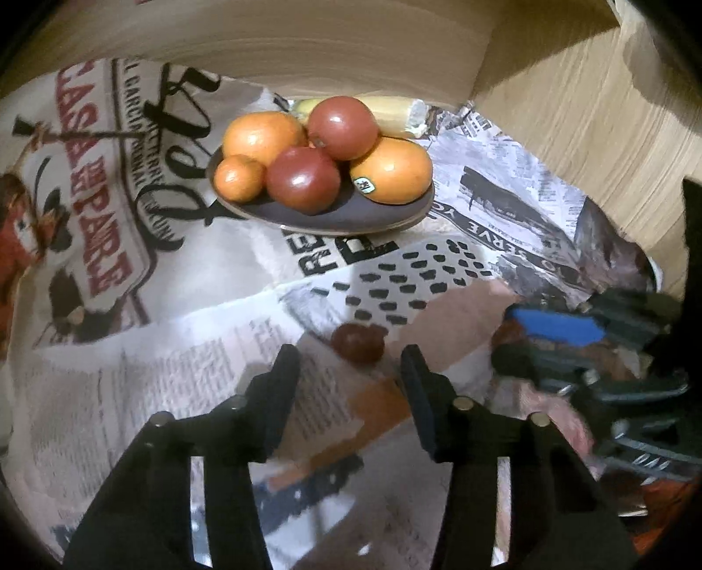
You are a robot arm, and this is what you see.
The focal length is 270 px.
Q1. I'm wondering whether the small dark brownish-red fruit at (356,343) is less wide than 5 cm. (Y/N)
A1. Y

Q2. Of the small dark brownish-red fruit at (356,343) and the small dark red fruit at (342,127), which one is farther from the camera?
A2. the small dark red fruit

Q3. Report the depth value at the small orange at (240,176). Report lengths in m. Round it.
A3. 0.15 m

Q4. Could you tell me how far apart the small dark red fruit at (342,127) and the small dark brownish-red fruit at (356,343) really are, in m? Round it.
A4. 0.13 m

